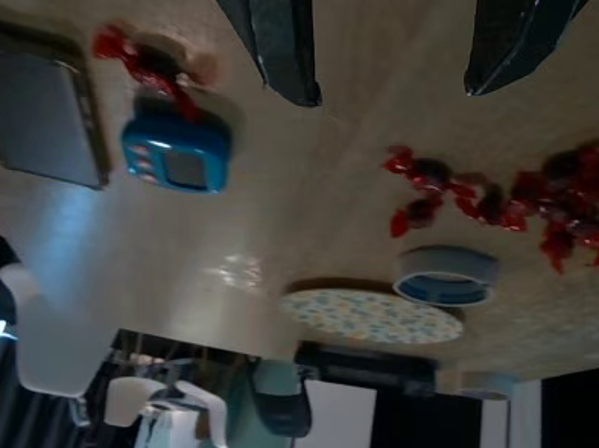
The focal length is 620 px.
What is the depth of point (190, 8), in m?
0.25
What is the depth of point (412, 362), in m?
0.80
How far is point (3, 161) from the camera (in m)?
0.41
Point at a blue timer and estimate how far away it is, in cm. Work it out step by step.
Pixel: (174, 154)
Endpoints: (122, 142), (226, 162)
Size in pixels = √((226 − 122)² + (162 − 142)²) = 106 px
Real size ≈ 5.6 cm
Depth = focal length × real size / size in pixels = 620 × 5.6 / 106 = 32.8 cm
